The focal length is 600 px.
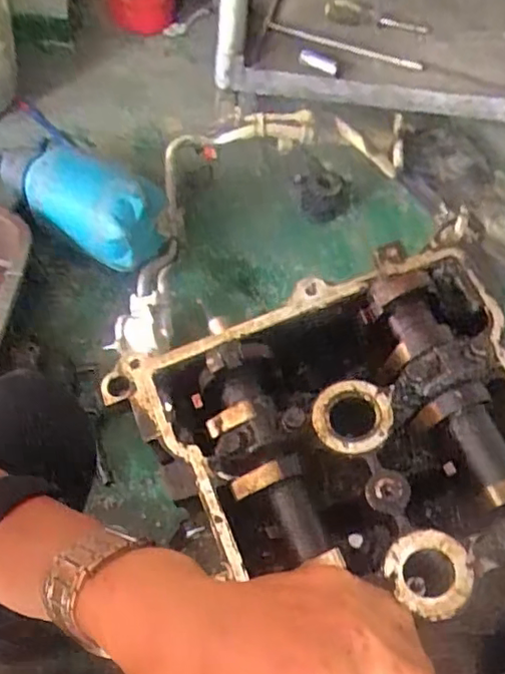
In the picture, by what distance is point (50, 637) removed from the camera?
659mm

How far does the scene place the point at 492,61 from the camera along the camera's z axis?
1.199 meters

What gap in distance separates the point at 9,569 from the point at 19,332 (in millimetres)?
769

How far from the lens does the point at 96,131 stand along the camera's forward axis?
123.0 centimetres

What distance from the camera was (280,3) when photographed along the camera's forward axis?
125.7 cm

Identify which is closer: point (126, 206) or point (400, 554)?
point (400, 554)

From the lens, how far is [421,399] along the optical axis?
30.3 cm

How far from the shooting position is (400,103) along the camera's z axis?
1150mm

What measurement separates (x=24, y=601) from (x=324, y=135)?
0.976 metres

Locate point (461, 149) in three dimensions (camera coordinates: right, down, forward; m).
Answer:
(0.374, -0.300, 1.230)

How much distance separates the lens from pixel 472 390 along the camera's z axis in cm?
29.4

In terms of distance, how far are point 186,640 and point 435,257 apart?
0.253m

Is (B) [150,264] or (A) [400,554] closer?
(A) [400,554]

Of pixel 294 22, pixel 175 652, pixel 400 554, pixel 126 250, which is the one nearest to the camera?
pixel 175 652

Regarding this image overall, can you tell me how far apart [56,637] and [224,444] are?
0.536 m

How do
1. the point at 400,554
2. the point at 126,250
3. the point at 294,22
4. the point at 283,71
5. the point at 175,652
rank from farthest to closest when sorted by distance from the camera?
the point at 294,22 → the point at 283,71 → the point at 126,250 → the point at 400,554 → the point at 175,652

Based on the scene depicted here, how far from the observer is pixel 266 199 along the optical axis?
1200 millimetres

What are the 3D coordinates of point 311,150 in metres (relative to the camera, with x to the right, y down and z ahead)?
(0.096, -0.277, 1.131)

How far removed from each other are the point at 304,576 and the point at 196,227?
40.91 inches

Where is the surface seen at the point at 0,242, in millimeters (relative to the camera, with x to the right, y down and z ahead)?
(-364, -116, 928)

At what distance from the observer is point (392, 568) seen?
264mm

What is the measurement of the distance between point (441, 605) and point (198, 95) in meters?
1.244

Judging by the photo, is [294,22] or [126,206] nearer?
[126,206]
